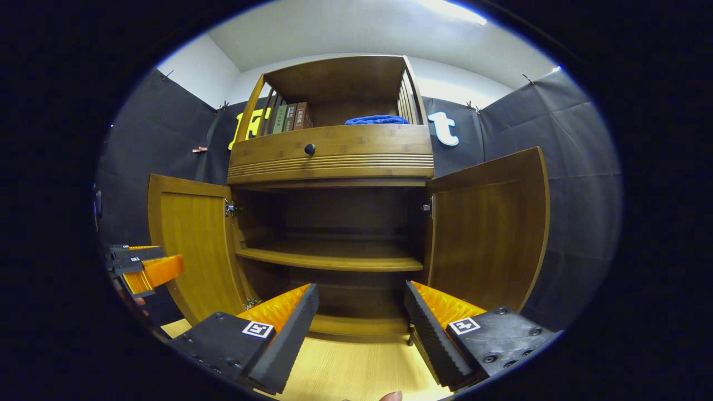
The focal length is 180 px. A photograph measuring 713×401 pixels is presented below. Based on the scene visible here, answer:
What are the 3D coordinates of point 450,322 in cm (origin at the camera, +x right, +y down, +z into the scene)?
(5.3, 7.6, 7.0)

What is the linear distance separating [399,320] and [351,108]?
108.8 centimetres

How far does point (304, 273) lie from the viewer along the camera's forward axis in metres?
0.799

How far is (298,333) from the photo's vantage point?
0.080m

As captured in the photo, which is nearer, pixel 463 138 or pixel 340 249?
pixel 340 249

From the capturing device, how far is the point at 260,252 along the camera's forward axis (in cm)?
49.1

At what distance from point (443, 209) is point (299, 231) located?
25.17 inches

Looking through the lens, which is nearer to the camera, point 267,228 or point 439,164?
point 267,228

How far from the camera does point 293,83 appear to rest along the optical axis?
21.53 inches

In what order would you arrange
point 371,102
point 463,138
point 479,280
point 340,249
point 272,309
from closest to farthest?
point 272,309 → point 479,280 → point 340,249 → point 371,102 → point 463,138

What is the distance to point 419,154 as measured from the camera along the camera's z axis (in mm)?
388

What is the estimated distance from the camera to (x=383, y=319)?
54.0cm

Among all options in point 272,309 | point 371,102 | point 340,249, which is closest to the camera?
point 272,309

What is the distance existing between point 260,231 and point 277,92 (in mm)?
685

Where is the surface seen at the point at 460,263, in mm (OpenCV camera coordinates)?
(174, 112, 250)

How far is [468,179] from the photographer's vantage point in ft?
0.775

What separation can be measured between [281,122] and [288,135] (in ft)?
1.174

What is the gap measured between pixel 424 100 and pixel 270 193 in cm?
121.8

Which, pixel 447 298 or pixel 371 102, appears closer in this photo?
pixel 447 298

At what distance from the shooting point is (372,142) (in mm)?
395

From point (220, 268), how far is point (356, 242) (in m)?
0.511

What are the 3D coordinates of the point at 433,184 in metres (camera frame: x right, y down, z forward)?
(0.166, -0.050, 0.362)

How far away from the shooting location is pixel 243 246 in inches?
19.18
